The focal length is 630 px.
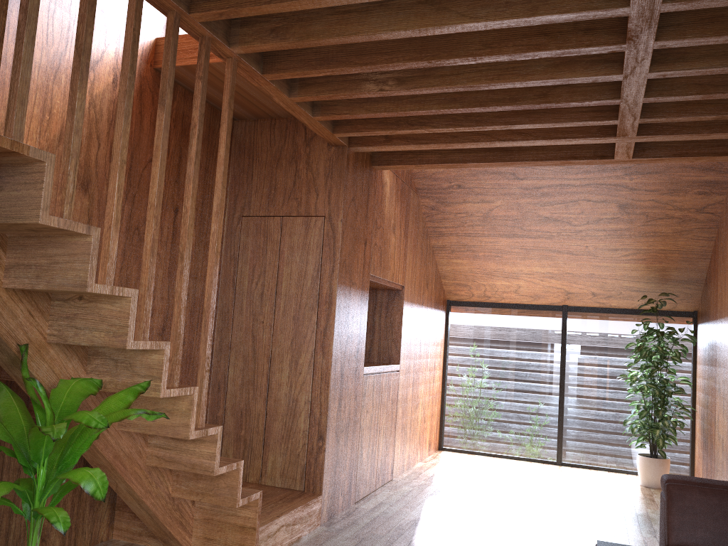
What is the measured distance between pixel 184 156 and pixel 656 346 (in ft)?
13.3

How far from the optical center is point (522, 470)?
577 centimetres

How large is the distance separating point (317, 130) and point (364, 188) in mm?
674

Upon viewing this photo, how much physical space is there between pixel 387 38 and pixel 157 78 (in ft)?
5.27

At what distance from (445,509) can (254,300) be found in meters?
1.90

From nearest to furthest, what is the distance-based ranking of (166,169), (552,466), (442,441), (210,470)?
(210,470) < (166,169) < (552,466) < (442,441)

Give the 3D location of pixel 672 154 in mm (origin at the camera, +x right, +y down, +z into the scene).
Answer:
(1757, -720, 3719)

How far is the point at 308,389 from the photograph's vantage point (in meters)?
3.83

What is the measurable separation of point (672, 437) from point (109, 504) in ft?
14.6

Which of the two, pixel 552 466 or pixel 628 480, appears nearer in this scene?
pixel 628 480

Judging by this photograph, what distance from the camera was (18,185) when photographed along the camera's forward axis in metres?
1.82

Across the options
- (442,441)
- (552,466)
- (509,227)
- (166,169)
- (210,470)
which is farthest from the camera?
(442,441)

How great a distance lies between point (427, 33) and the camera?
241 cm

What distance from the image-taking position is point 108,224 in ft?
6.89

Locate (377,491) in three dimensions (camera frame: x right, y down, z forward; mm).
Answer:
(21, 1574, 4614)

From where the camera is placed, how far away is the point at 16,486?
1.82 metres

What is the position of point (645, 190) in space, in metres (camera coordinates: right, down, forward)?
(2.09, -0.67, 4.85)

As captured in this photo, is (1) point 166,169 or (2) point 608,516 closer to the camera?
(1) point 166,169

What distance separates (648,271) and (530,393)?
1.66 metres

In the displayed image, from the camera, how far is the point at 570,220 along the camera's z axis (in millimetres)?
5303

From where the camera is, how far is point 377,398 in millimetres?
4614

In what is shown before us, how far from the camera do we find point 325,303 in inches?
152

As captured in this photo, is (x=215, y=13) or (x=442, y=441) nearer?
(x=215, y=13)
